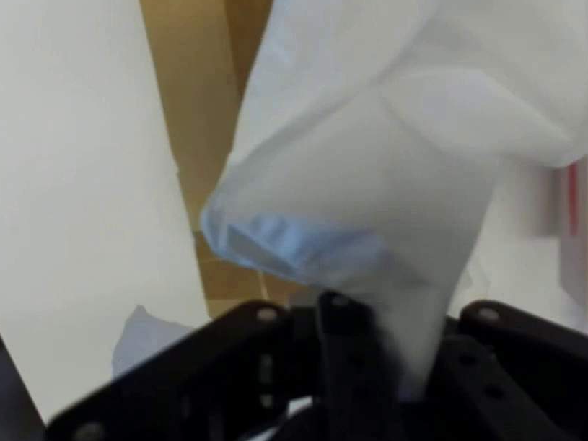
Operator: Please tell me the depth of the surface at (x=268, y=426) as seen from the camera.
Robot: Approximately 4.7 in.
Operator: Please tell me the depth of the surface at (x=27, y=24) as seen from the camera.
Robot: Approximately 14.7 in.
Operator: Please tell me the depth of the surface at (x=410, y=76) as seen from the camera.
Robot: Approximately 5.1 in.
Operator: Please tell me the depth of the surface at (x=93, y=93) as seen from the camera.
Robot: Approximately 15.1 in.
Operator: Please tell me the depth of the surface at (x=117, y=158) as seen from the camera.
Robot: Approximately 15.8 in.
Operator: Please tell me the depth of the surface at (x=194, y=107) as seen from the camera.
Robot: Approximately 11.7 in.
